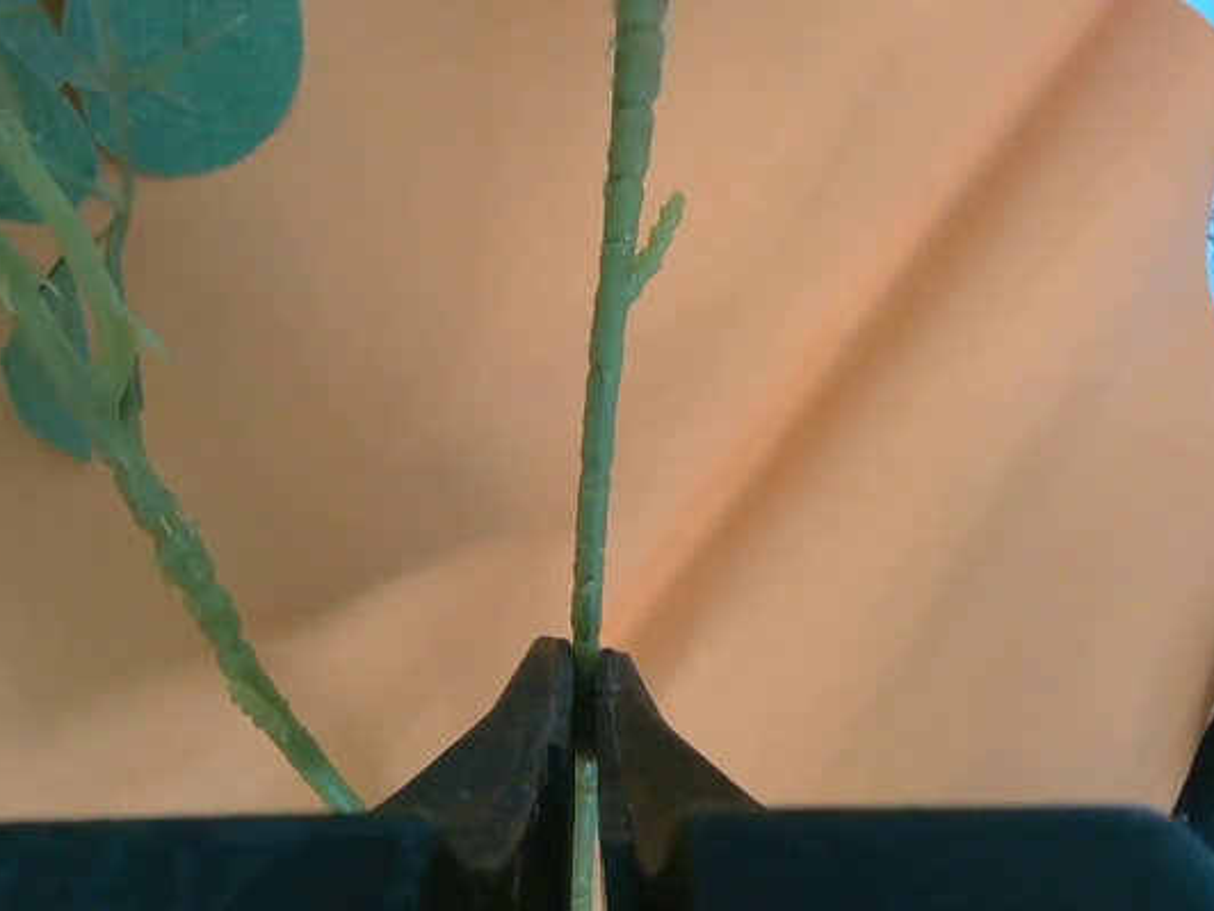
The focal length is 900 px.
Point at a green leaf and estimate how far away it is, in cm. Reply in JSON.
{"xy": [206, 81], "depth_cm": 13.1}
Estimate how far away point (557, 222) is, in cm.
16.8
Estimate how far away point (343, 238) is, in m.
0.148
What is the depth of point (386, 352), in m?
0.155
